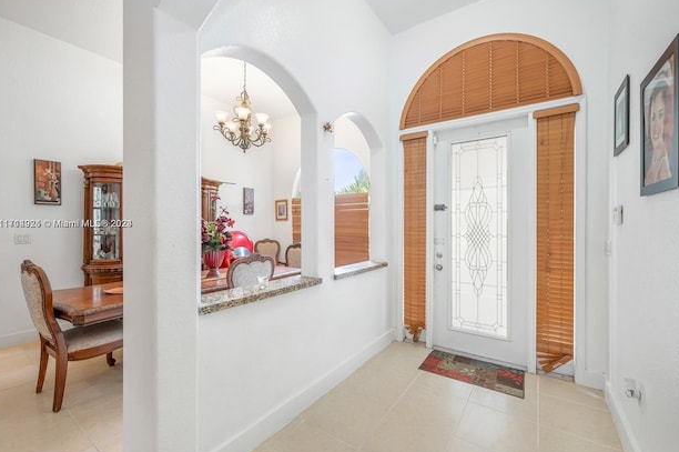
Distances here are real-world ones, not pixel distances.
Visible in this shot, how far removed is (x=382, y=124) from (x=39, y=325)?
333cm

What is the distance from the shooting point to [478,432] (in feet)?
6.06

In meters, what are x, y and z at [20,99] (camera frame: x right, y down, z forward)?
(-3.35, -1.33, 3.19)

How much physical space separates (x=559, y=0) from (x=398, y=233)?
242 centimetres

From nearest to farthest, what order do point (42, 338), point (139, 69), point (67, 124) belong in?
1. point (139, 69)
2. point (42, 338)
3. point (67, 124)

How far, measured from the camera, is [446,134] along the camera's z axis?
298cm

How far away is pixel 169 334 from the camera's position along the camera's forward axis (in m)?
1.34

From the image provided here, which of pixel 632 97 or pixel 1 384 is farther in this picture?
pixel 1 384

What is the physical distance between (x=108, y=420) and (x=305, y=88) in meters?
2.64

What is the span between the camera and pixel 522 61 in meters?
2.58

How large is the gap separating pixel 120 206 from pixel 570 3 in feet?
16.5

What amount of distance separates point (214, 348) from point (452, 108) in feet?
9.32

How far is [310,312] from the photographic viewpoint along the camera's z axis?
2180 mm

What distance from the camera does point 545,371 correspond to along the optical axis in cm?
249

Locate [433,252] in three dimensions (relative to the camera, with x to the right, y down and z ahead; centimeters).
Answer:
(97, 27, 304)

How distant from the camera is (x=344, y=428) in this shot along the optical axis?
1.90m

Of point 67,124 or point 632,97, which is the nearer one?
point 632,97

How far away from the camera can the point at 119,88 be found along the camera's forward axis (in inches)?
153

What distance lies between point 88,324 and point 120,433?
869 mm

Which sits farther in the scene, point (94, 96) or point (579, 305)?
point (94, 96)

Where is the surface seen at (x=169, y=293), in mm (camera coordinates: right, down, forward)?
(-756, 301, 1340)

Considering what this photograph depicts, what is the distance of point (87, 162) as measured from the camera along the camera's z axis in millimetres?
3634

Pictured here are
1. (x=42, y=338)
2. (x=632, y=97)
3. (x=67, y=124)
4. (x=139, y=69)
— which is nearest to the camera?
(x=139, y=69)
